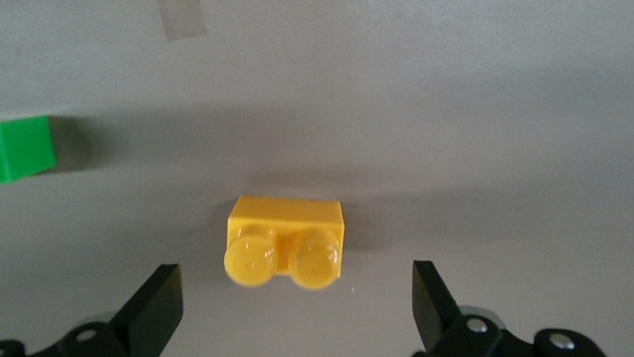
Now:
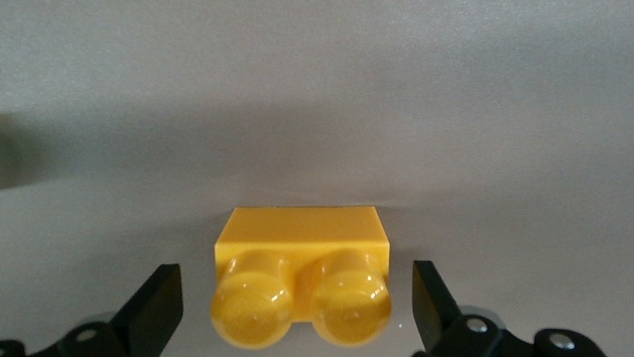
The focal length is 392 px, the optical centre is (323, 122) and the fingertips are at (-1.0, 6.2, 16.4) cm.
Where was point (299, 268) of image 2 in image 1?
[283, 236]
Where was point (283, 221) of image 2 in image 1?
[274, 207]
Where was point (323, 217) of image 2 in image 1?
[302, 206]
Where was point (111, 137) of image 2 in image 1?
[155, 139]
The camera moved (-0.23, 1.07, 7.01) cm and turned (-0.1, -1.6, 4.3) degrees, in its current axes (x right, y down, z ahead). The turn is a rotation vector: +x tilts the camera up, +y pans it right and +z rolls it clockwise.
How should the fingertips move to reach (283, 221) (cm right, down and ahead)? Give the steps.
Match in image 1: (274, 207)
Lens distortion: small
Corrected for the turn = (274, 207) rotated by (0.1, 1.6, -4.3) degrees = (292, 209)
Shift in y = 209 − 221 = -12 px
Pixels from centre = 209 − 122 = 87 px
Depth = (focal length × move down − pixels from centre × move ahead) / shift = (392 × 1.07 − 87 × 7.01) / (-12) = (419.44 − 609.87) / (-12) = -190.43 / (-12) = 15.9 cm
Right of the camera = (x − centre x) × depth / focal length = (283 − 323) × 15.9 / 392 = -1.6 cm
Down from the camera = (y − centre y) × depth / focal length = (221 − 122) × 15.9 / 392 = 4.0 cm
From the fingertips = (right, down, depth) − fingertips = (-1.6, 4.0, 15.9) − (-1.0, 6.2, 16.4) = (-0.6, -2.2, -0.5) cm
Would closing now pinch that exact spot? no
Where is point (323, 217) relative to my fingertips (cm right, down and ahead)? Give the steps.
Match in image 1: (302, 206)
Lens distortion: small
Corrected for the turn = (302, 206) rotated by (0.1, 1.6, -4.3) degrees = (319, 206)
Shift in y = 206 − 217 = -11 px
Pixels from centre = 206 − 122 = 84 px
Depth = (focal length × move down − pixels from centre × move ahead) / shift = (392 × 1.07 − 84 × 7.01) / (-11) = (419.44 − 588.84) / (-11) = -169.4 / (-11) = 15.4 cm
Right of the camera = (x − centre x) × depth / focal length = (323 − 323) × 15.4 / 392 = 0.0 cm
Down from the camera = (y − centre y) × depth / focal length = (217 − 122) × 15.4 / 392 = 3.7 cm
From the fingertips = (right, down, depth) − fingertips = (0.0, 3.7, 15.4) − (-1.0, 6.2, 16.4) = (1.0, -2.5, -1.0) cm
Would closing now pinch that exact spot? no
